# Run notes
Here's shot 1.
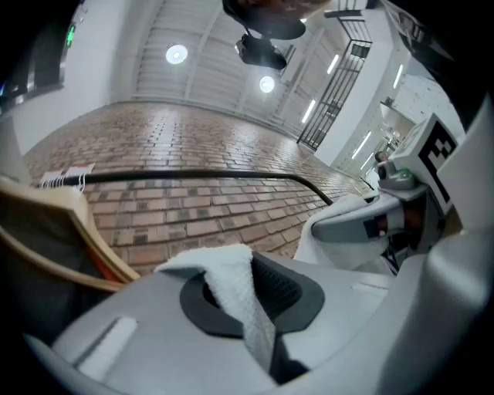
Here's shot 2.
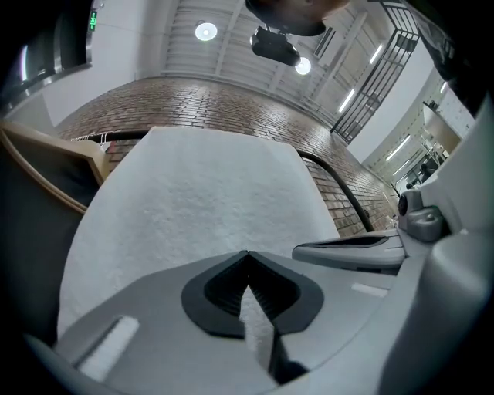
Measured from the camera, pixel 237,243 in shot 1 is 377 millimetres away.
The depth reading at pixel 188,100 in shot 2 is 929 millimetres.
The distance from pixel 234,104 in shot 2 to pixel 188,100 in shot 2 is 579 millimetres.
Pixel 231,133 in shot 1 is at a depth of 1466 millimetres.
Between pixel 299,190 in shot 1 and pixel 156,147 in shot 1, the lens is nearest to pixel 156,147 in shot 1.
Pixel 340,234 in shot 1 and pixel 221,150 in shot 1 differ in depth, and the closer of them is pixel 340,234 in shot 1.
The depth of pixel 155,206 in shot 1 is 353 millimetres.
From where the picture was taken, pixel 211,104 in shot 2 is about 1010 millimetres away.
